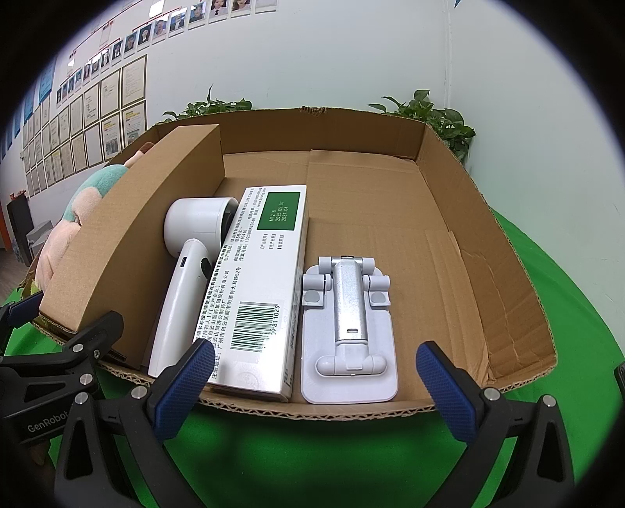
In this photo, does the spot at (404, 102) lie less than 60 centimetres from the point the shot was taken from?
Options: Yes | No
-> No
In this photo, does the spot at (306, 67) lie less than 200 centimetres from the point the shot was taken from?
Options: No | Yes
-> Yes
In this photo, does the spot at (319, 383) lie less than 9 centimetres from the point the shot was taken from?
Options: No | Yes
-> No
